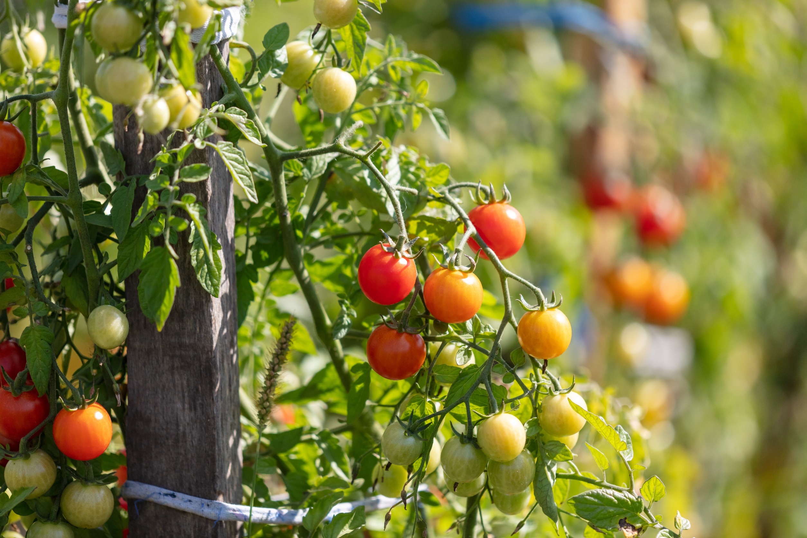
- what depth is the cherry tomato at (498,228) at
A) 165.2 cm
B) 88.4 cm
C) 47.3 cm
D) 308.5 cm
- C) 47.3 cm
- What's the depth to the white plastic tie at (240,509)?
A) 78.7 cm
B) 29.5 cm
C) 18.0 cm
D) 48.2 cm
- D) 48.2 cm
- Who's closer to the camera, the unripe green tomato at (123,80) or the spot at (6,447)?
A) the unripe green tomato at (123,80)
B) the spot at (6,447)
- A) the unripe green tomato at (123,80)
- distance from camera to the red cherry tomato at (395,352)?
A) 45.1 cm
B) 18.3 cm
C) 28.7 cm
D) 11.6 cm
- A) 45.1 cm
